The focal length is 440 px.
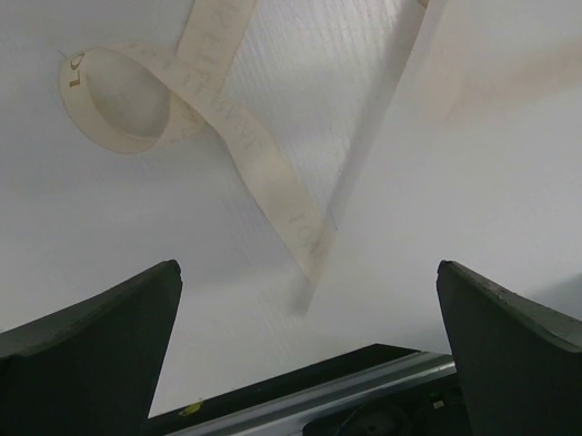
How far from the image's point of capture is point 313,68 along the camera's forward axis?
21.2 cm

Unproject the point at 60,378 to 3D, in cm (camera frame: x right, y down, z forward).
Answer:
(-4.2, 3.0, 8.1)

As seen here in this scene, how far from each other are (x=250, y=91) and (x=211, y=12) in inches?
1.52

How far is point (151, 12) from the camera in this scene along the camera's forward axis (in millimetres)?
198

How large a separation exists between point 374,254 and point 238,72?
0.421ft

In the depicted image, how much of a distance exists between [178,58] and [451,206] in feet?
0.547

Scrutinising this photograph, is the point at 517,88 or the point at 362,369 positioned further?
the point at 362,369

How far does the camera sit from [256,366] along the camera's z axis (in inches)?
11.45

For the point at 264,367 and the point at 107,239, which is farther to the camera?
the point at 264,367

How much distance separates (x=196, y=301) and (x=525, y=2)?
0.782 ft

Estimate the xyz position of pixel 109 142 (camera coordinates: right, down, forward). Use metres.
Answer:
(-0.084, -0.035, 0.205)

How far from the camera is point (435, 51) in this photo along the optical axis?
20.9 centimetres

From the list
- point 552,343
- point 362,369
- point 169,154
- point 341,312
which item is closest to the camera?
point 552,343

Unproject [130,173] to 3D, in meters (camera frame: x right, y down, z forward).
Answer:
(-0.083, -0.023, 0.229)

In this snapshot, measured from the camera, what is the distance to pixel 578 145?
0.238m

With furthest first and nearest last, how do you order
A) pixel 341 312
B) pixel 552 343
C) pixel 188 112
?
1. pixel 341 312
2. pixel 188 112
3. pixel 552 343

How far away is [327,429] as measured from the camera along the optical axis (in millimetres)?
313

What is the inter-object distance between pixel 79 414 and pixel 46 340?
1.7 cm

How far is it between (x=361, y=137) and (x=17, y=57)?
16.6cm

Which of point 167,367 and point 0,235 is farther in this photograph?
point 167,367

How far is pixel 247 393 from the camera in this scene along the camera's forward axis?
0.303 m

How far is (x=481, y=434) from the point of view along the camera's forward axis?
10.9cm

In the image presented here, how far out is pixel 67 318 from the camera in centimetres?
9.5
